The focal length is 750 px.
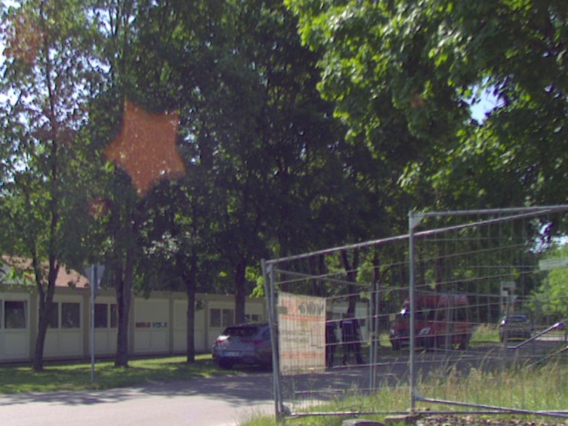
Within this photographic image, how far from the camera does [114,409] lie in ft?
38.3

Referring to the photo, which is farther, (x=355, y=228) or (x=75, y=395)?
(x=355, y=228)

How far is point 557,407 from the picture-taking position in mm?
7612

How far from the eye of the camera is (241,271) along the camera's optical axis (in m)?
28.6

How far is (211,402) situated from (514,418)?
672 cm

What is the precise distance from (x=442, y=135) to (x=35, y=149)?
13607mm

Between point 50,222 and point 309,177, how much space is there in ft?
39.4

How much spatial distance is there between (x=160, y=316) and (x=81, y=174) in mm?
15723

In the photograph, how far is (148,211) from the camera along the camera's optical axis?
24711 millimetres

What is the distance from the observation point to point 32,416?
1026 centimetres

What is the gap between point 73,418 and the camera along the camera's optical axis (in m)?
10.1

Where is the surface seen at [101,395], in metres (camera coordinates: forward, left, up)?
(14.22, 3.54, -3.46)

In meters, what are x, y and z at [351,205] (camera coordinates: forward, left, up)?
(26.12, -2.13, 0.18)

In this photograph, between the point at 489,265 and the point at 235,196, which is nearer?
the point at 235,196

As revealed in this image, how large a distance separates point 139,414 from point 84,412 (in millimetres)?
892

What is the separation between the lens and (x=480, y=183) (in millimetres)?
14756

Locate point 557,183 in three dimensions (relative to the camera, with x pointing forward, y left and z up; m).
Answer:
(12.64, -4.06, 0.39)

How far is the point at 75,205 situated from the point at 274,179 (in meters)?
12.1

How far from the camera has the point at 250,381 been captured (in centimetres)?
1815

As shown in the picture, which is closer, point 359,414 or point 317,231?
point 359,414

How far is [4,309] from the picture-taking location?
86.7 feet

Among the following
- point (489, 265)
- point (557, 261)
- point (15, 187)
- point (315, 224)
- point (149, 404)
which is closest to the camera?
point (557, 261)

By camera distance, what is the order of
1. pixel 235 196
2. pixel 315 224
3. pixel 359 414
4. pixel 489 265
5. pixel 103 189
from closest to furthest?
pixel 359 414
pixel 103 189
pixel 235 196
pixel 315 224
pixel 489 265
